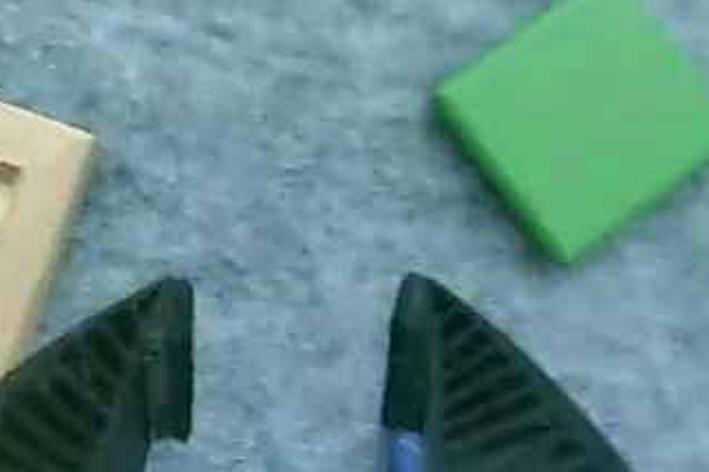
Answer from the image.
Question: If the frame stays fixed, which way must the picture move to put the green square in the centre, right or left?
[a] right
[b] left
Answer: b

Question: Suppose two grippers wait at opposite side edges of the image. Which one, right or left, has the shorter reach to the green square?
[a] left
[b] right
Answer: b

